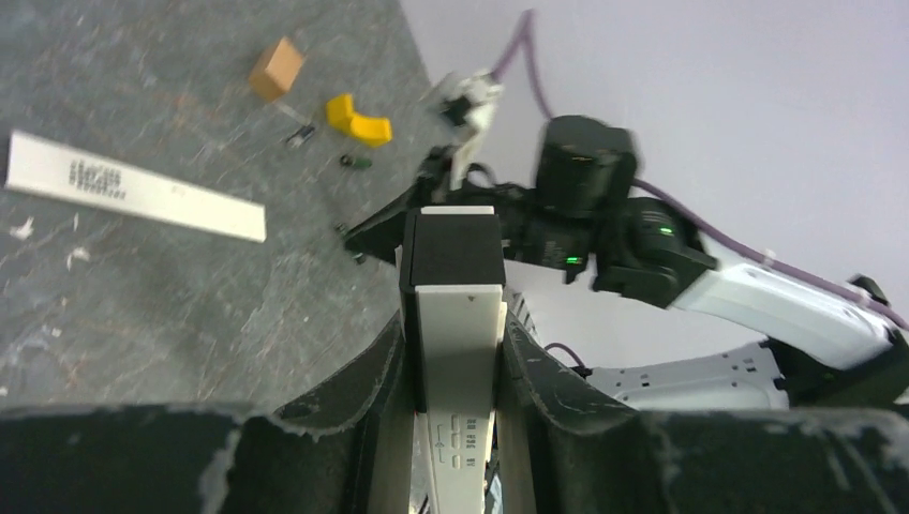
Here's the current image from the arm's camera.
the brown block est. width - 32 millimeters
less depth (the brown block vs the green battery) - The brown block
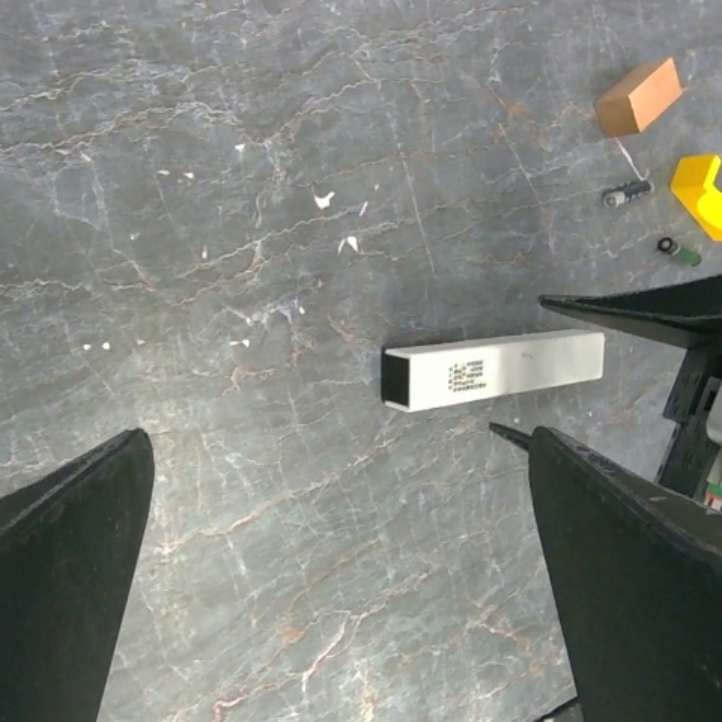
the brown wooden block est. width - 31 millimeters
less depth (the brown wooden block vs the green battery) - The brown wooden block
